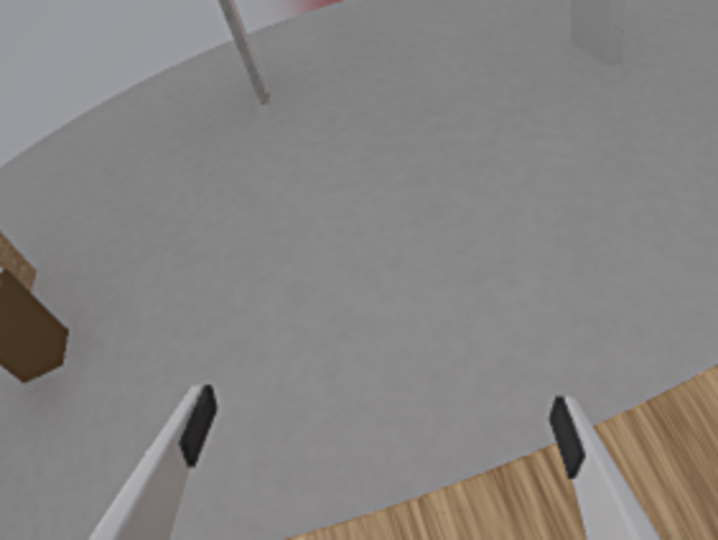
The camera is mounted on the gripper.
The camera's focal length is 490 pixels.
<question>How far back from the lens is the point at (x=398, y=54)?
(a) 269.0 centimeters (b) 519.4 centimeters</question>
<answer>(a) 269.0 centimeters</answer>
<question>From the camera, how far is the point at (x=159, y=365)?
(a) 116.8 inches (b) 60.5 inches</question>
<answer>(b) 60.5 inches</answer>
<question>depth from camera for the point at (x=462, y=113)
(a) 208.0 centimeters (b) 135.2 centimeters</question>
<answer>(a) 208.0 centimeters</answer>
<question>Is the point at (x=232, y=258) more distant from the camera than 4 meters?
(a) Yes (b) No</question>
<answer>(b) No</answer>
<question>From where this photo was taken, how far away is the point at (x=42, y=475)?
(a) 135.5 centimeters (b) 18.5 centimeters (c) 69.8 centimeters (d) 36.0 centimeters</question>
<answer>(a) 135.5 centimeters</answer>
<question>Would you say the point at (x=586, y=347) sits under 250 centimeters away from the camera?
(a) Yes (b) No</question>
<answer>(a) Yes</answer>
